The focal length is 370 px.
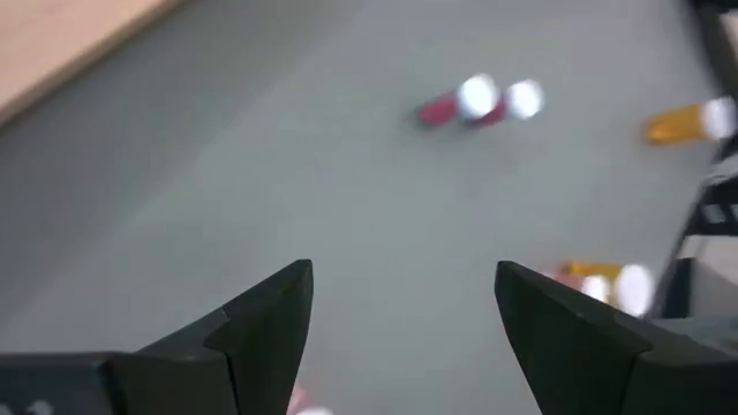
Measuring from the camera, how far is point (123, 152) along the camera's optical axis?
0.703 feet

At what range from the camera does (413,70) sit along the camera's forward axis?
305 mm

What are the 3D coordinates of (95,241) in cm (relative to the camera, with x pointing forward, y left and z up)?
(20.7, 15.5, -1.7)

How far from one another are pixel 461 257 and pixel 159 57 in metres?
0.27

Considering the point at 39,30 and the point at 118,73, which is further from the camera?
the point at 118,73

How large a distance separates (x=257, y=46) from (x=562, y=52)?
1.002ft

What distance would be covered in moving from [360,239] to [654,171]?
41.2 cm

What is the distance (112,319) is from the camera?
0.21 m

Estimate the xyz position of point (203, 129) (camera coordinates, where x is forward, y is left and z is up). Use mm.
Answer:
(234, 106, 51)

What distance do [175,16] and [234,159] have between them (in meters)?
0.09

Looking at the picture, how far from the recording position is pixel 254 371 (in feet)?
0.22

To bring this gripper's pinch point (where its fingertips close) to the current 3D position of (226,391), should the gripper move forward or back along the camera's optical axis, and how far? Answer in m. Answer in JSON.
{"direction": "back", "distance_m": 0.052}

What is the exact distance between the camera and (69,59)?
15.9cm

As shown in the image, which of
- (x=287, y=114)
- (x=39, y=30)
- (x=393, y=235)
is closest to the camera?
(x=39, y=30)

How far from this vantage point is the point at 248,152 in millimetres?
246

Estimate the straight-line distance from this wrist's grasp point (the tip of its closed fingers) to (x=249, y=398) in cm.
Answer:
5.6

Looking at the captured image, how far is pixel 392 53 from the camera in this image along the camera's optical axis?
29.6 cm

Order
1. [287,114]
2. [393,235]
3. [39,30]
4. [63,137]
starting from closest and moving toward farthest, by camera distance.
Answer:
1. [39,30]
2. [63,137]
3. [287,114]
4. [393,235]

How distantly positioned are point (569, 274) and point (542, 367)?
1.106 ft

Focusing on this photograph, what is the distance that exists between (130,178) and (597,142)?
442 mm

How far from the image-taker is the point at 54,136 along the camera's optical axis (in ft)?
0.66

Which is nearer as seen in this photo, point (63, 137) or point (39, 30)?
point (39, 30)

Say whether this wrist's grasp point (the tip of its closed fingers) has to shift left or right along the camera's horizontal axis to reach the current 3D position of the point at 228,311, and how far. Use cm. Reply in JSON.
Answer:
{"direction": "left", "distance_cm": 3.8}

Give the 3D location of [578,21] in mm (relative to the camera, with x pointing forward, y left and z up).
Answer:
(389, -217, 200)

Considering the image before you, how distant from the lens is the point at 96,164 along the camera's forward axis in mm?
208

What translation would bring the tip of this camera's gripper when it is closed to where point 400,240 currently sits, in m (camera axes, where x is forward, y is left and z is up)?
(0.193, -0.013, -0.005)

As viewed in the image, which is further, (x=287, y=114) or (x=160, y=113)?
(x=287, y=114)
